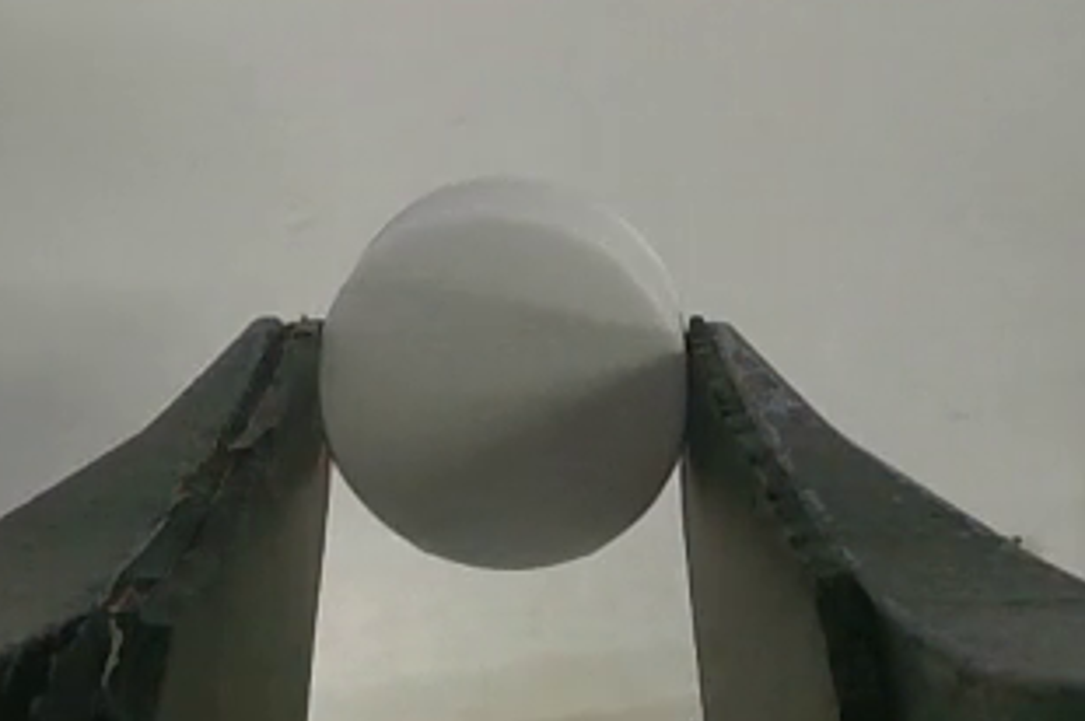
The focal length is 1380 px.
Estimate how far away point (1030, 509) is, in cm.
33.8
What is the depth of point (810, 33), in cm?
34.3
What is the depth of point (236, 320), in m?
0.250
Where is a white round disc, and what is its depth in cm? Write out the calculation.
Location: (502, 337)
Opposite edges: (502, 180), (502, 565)
Apparent size = 565 - 180 = 385 px
Physical size ~ 4.1 cm
Distance from the camera = focal length * physical size / apparent size = 1380 * 4.1 / 385 = 14.7 cm
